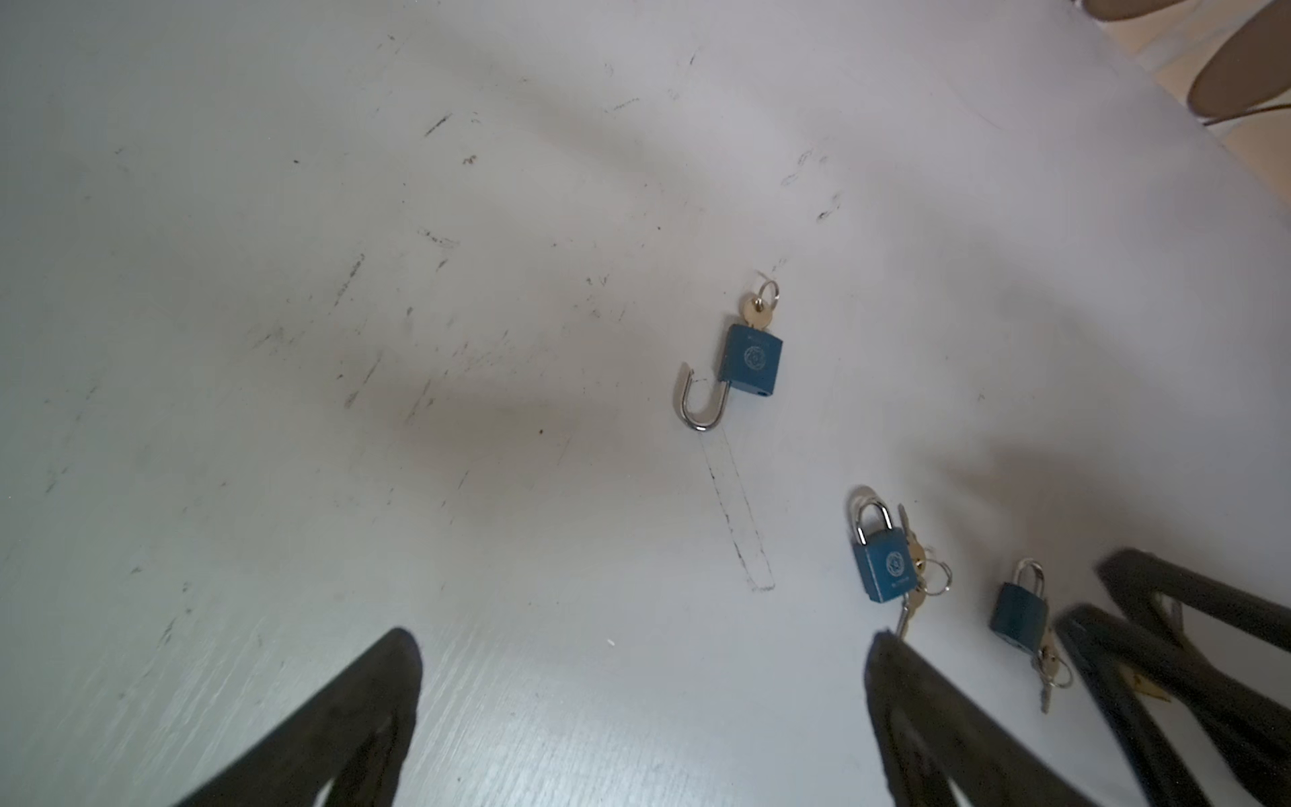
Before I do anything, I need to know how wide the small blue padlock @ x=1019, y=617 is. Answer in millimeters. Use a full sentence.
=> To fit around the small blue padlock @ x=1019, y=617, the fingers should spread 25 mm.
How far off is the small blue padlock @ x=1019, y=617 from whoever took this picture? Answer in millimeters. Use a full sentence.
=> The small blue padlock @ x=1019, y=617 sits 220 mm from the camera.
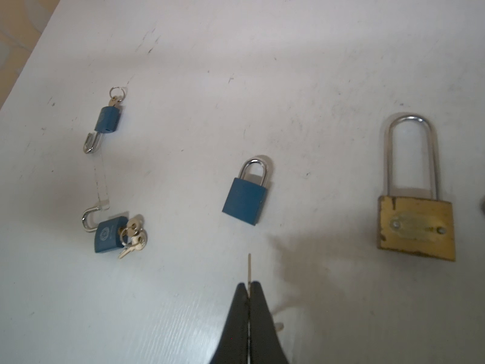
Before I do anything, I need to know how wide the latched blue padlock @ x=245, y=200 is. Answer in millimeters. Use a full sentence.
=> To fit around the latched blue padlock @ x=245, y=200, the fingers should spread 25 mm.
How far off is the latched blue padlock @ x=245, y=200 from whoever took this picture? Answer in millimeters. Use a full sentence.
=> The latched blue padlock @ x=245, y=200 sits 135 mm from the camera.
